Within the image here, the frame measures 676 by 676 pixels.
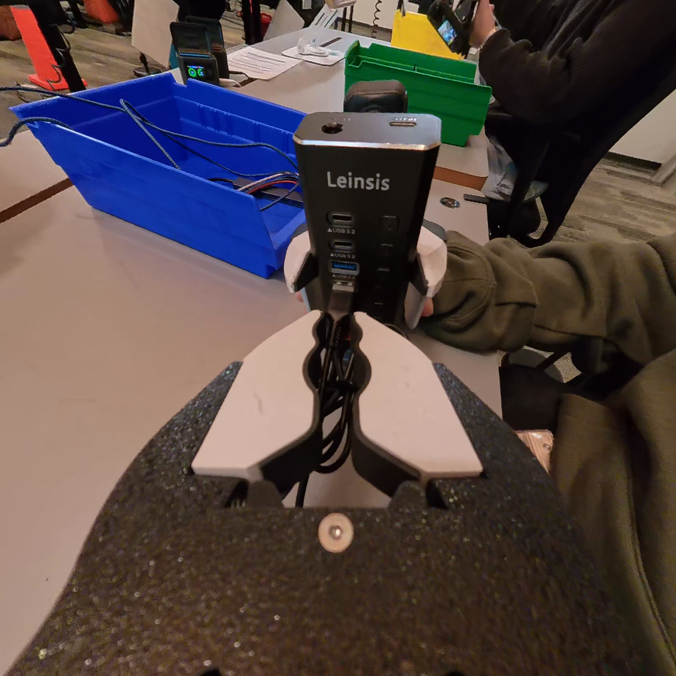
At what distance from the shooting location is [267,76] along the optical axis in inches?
28.72

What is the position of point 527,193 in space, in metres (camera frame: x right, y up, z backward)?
(0.609, 0.463, -0.909)

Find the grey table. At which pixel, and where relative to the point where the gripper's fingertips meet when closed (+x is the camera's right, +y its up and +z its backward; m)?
(110, 347), offset (-0.204, -0.019, -0.111)

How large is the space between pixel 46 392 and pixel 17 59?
14.277 ft

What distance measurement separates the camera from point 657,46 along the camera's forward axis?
0.55 metres

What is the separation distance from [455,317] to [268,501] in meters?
0.26

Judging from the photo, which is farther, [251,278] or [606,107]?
[606,107]

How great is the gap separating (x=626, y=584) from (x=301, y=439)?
0.849ft

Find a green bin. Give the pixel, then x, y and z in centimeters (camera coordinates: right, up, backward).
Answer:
[417,87], at (15.0, 47.6, -53.9)

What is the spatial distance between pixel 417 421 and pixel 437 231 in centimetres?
15.3

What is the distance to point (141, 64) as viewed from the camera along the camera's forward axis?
9.450 ft

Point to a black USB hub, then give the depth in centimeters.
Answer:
(365, 205), 11.4 centimeters

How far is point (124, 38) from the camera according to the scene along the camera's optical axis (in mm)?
3368

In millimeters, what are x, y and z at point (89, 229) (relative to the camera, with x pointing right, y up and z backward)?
(-299, 130, -342)

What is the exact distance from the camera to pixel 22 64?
8.191 feet

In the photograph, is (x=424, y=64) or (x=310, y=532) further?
(x=424, y=64)

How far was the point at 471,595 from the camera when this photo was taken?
4.2 cm

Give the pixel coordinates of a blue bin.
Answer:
(161, 164)

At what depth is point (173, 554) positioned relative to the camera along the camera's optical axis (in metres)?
0.05

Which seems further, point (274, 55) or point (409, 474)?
point (274, 55)

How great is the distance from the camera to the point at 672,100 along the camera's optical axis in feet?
8.18
